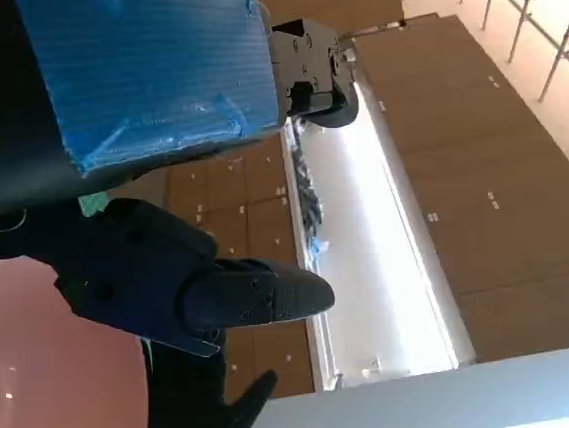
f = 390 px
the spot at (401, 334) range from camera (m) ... 2.06
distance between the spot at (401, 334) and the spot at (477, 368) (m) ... 1.11
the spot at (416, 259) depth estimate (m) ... 2.08
